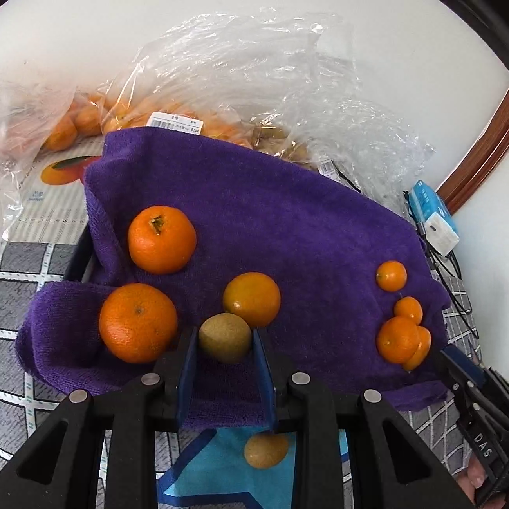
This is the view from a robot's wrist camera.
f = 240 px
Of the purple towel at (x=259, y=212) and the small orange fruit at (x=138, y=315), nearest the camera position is the small orange fruit.
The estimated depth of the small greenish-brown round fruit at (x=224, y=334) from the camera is eleven centimetres.
